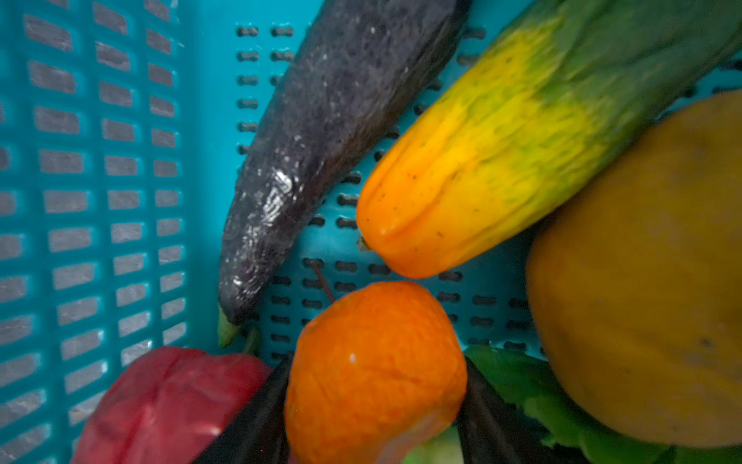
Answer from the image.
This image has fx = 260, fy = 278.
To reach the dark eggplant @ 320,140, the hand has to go left.
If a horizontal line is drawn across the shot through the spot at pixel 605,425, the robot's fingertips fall above it.
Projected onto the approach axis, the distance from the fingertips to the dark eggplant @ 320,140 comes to 1.8 cm.
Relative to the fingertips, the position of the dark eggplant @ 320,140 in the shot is higher.
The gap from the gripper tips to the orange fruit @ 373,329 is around 3.5 cm.
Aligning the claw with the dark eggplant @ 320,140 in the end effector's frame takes 1.5 cm left and 7.3 cm up.
